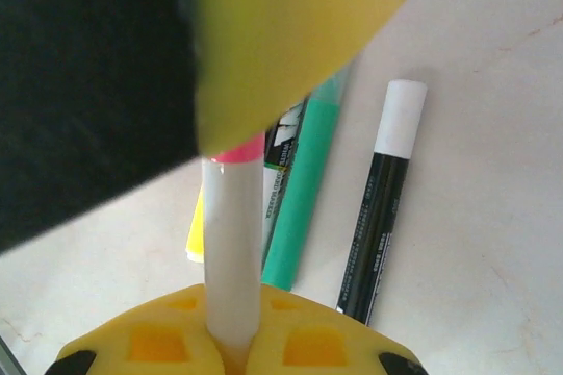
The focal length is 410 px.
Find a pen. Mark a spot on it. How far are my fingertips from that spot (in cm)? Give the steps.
Where the fingertips would meet: pixel (235, 304), depth ≈ 9.4 cm
Pen: pixel (404, 100), depth ≈ 16.6 cm
Forward = object depth − fingertip depth = 16.6 − 9.4 = 7.2 cm
Right of the fingertips ≈ 7.0 cm
Down from the fingertips ≈ -5.7 cm
Straight-line distance = √(forward² + right² + down²) = √(7.2² + 7.0² + (-5.7)²) = 11.5 cm
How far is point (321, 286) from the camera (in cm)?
19.4
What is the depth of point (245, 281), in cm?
6.8
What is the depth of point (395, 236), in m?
0.176
